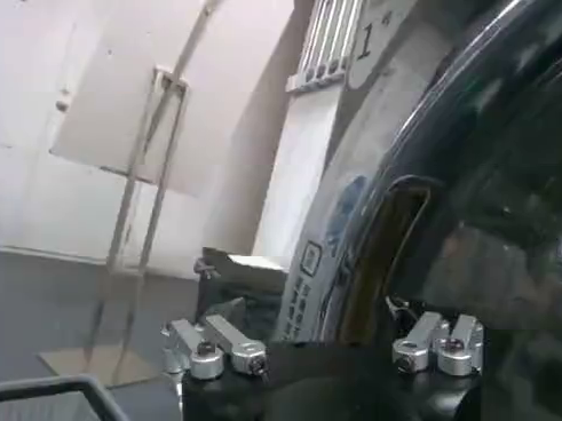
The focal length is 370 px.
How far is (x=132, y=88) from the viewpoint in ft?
4.21

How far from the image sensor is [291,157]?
200.2cm

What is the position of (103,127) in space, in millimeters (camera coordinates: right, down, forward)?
(-591, -276, 1276)

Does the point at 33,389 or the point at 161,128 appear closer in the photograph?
the point at 33,389

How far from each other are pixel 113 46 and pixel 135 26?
9.4 cm

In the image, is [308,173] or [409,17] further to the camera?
[308,173]

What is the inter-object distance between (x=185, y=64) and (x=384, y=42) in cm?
121.7

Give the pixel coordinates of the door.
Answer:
(527, 172)

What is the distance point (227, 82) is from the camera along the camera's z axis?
148.8 centimetres

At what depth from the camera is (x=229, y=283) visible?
1.36 metres

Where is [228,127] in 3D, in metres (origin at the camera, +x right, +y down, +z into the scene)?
(-0.216, -0.343, 1.568)

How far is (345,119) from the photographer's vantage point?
321 millimetres

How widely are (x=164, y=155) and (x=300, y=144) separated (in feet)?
2.53

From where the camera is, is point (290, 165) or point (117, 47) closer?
point (117, 47)

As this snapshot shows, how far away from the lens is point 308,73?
1.93m

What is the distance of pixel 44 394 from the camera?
68.3 centimetres

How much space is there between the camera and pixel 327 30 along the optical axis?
1.91 metres

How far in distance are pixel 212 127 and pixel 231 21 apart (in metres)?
0.40
